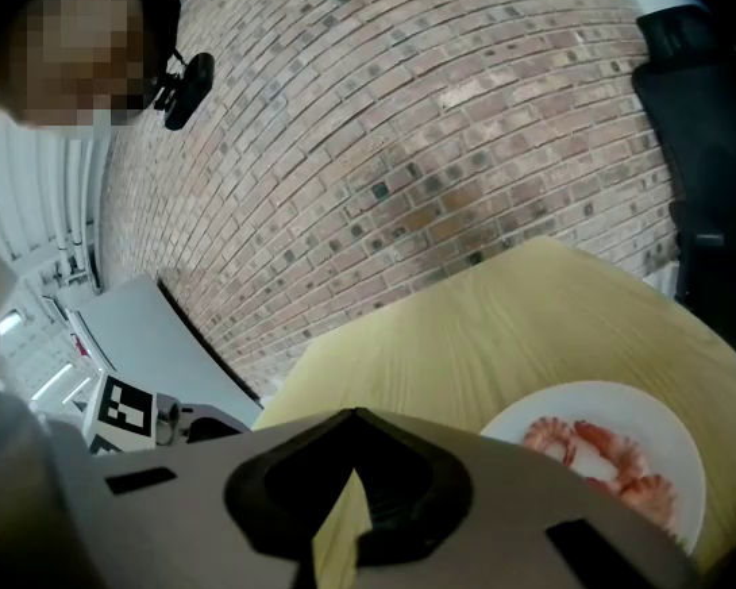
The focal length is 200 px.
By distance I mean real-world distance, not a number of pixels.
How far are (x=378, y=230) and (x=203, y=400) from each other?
4.380ft

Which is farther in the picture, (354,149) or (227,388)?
(227,388)

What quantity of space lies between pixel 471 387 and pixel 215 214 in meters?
0.970

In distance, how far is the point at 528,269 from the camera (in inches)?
10.80

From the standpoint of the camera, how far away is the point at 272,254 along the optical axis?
2.315 ft

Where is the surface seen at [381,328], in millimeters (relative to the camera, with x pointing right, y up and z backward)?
(27, -67, -391)

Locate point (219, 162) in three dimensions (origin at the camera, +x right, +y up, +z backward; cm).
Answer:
(-53.9, 50.1, -57.5)

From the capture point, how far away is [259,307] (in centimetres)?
84.0

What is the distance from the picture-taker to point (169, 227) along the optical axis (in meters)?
0.760

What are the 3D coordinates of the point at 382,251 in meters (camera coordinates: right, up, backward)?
(0.046, 0.130, -0.617)

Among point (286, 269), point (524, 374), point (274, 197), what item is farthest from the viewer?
point (286, 269)

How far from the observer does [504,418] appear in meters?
0.120

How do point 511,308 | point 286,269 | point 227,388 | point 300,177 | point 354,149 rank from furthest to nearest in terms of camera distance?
point 227,388 → point 286,269 → point 300,177 → point 354,149 → point 511,308

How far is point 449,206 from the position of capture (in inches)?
20.37

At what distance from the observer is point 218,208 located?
66.2 centimetres

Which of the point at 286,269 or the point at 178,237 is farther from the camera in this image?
the point at 178,237

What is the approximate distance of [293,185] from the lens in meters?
0.576

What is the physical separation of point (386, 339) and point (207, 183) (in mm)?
892

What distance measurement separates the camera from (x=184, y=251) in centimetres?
80.7

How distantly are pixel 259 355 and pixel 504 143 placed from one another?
53.04 inches

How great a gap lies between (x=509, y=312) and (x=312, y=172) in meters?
0.605

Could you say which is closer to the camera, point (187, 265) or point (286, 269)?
point (286, 269)

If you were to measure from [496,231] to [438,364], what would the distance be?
0.472 m
